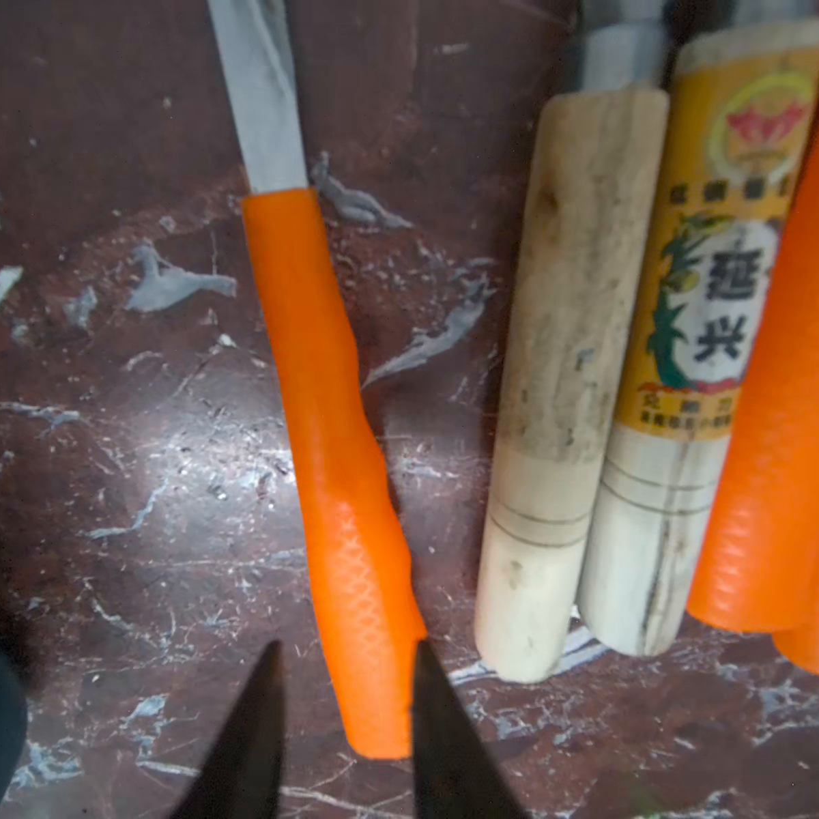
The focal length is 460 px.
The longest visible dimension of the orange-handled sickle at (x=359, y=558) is 13.3 cm.
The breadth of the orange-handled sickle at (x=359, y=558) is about 2.1 cm.
